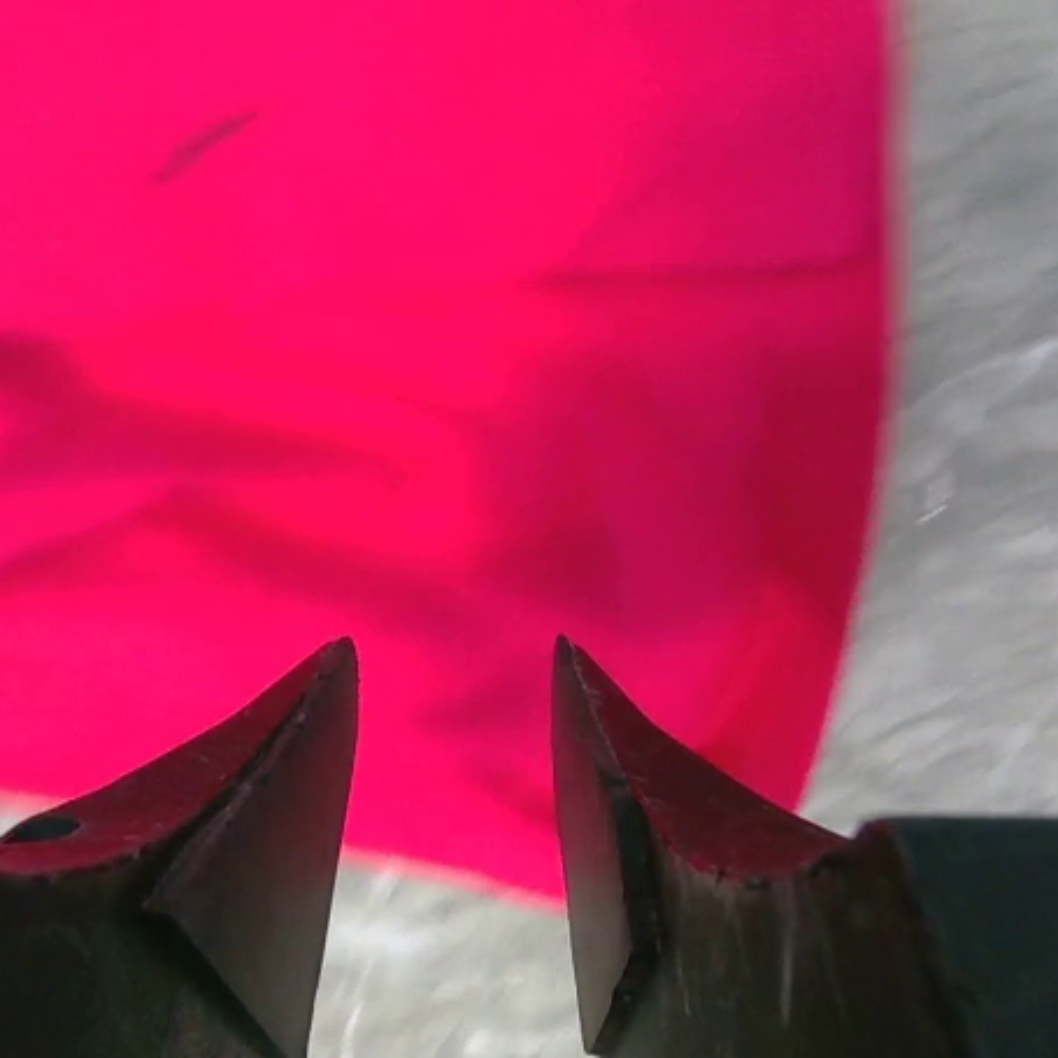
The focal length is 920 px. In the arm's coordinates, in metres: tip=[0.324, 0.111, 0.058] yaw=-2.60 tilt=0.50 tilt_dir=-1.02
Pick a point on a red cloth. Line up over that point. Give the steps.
Red cloth: pixel (177, 342)
Spot straight below the gripper: (460, 566)
Error right in the picture ≈ -0.053 m
Error up in the picture ≈ 0.046 m
Picture right, in the arm's axes = (cos(yaw), sin(yaw)) = (cos(-2.60), sin(-2.60)) = (-0.857, -0.516)
Picture up, in the arm's axes = (-sin(yaw), cos(yaw)) = (0.516, -0.857)
Move = error right * picture right + error up * picture up = -0.053 * (-0.857, -0.516) + 0.046 * (0.516, -0.857) = (0.069, -0.012) m
Target = tip + move = (0.324, 0.111) + (0.069, -0.012) = (0.393, 0.099) m
Distance to move = sqrt(0.069^2 + (-0.012)^2) = 0.070 m
Lined up before the move (within 0.02 m)? 0.070 >= 0.02, so no
